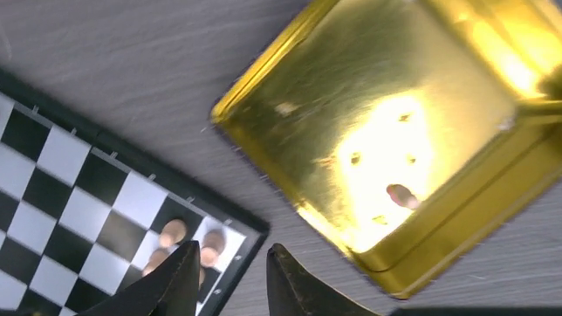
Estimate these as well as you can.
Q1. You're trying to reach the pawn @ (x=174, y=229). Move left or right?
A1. Left

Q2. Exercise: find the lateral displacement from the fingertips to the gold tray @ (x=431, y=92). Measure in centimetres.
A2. Right 13.4 centimetres

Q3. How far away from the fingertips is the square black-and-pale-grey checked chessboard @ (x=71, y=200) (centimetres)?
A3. 17.9 centimetres

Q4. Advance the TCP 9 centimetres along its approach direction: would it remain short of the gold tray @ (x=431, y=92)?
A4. Yes

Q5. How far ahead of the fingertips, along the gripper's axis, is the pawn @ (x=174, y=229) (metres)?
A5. 0.077 metres

